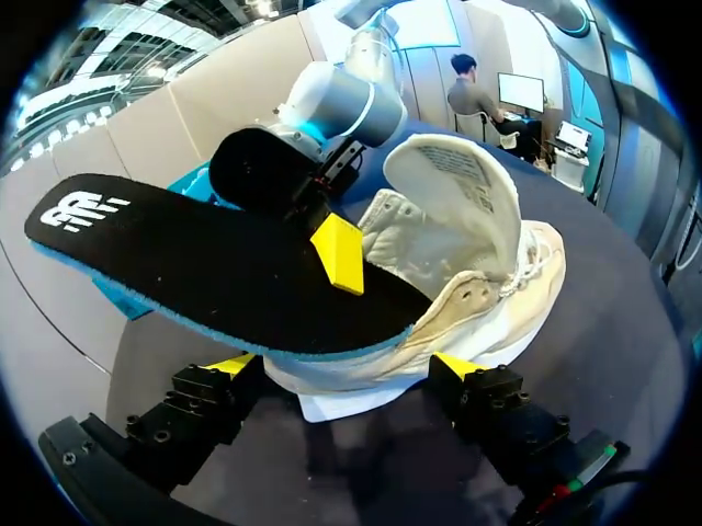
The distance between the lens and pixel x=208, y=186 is 0.35 m.
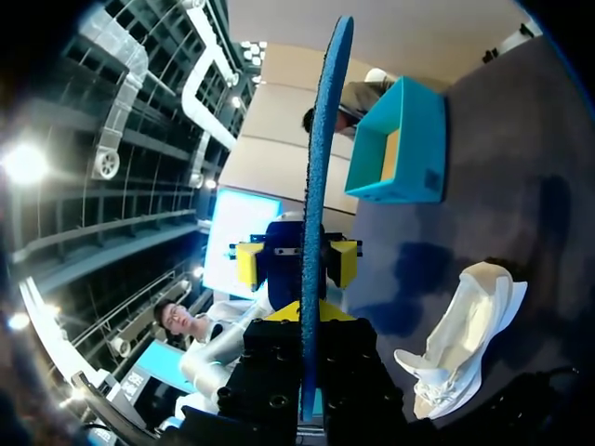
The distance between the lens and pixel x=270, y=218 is 1.84 m.
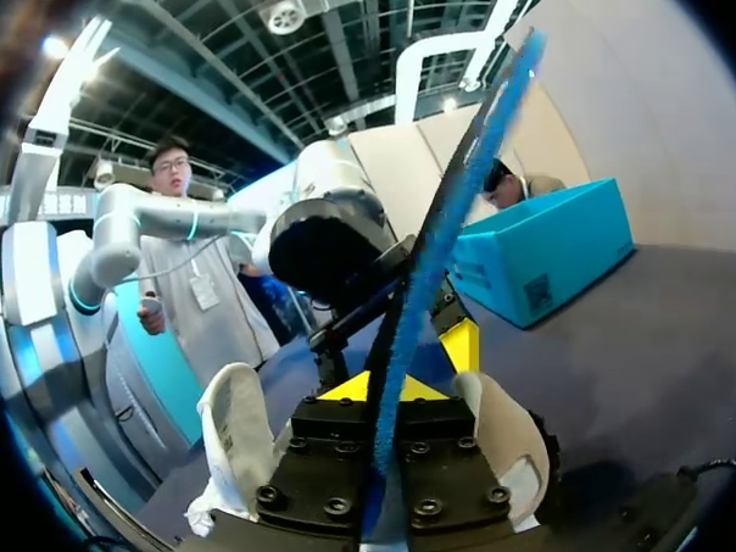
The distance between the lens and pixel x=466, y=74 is 4.15 m.
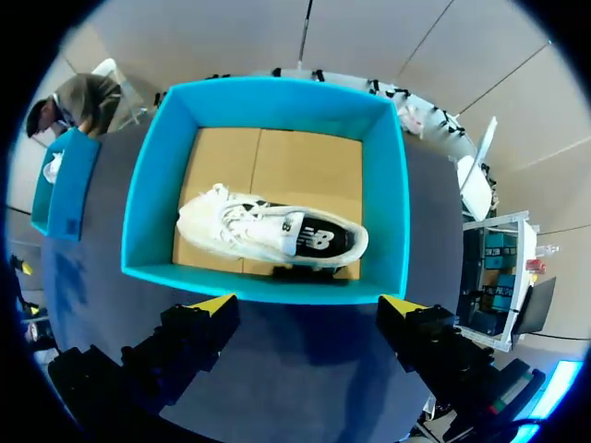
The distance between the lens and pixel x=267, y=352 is 0.31 m.
